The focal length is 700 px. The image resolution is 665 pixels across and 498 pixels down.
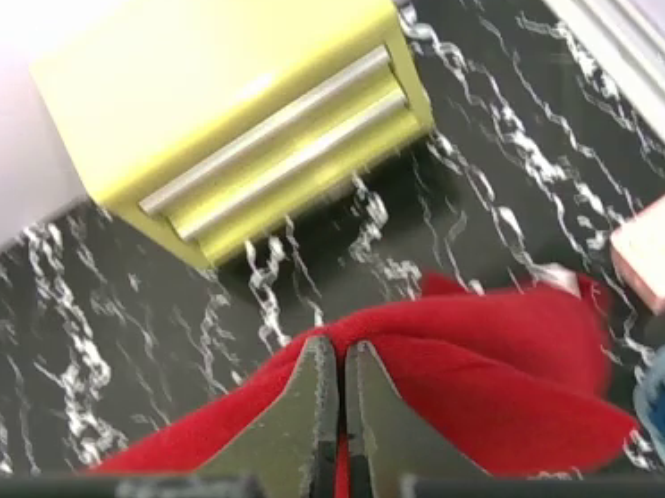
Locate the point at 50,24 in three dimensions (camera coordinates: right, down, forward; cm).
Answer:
(-23.7, -18.9, 59.6)

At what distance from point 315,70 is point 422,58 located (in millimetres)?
212

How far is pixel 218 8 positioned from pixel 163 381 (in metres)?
0.35

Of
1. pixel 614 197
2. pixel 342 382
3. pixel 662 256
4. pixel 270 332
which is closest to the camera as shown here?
pixel 342 382

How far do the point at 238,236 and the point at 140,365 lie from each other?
6.32 inches

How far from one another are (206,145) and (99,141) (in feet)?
0.27

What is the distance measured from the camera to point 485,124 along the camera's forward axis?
26.47 inches

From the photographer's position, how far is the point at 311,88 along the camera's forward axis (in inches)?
22.20

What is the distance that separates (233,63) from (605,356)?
377 mm

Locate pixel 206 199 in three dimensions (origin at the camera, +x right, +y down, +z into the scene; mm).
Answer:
(-112, -44, 627)

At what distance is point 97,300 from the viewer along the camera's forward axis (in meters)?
0.74

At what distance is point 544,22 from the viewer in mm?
693

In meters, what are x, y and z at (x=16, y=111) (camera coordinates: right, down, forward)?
(-0.292, -0.127, 0.656)

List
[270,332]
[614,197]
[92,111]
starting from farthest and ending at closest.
1. [270,332]
2. [614,197]
3. [92,111]

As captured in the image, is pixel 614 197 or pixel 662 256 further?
pixel 614 197

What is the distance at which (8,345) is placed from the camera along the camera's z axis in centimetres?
75.2

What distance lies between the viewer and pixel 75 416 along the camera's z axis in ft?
2.28

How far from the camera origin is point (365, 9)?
20.82 inches

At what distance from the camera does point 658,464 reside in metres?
0.52

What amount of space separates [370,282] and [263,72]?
219mm

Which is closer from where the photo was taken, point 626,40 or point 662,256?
point 662,256

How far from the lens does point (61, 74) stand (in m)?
0.58

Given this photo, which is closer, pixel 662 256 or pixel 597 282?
pixel 662 256
